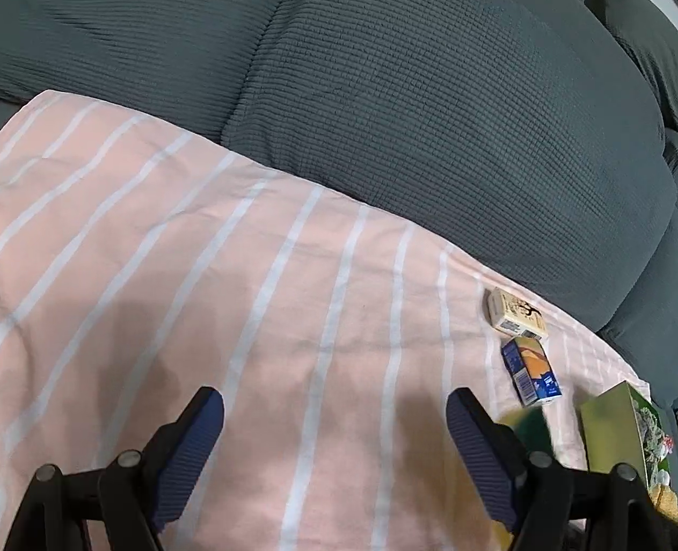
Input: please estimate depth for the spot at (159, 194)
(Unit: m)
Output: 0.253
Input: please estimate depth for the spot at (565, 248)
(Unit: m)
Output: 0.349
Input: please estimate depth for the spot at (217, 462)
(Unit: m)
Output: 0.146
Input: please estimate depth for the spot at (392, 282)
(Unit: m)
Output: 0.305
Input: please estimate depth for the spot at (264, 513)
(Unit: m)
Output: 0.136
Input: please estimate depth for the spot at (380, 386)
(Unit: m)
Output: 0.223
